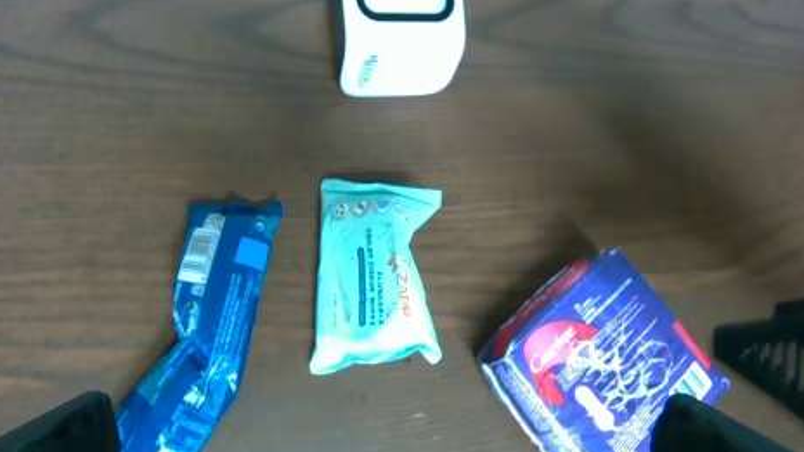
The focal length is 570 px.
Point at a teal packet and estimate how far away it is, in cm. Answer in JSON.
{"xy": [375, 328], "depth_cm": 34.3}
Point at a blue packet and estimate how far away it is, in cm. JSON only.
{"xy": [172, 409], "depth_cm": 30.6}
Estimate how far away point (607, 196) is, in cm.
45.9
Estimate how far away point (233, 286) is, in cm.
33.4
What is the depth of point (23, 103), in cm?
37.3
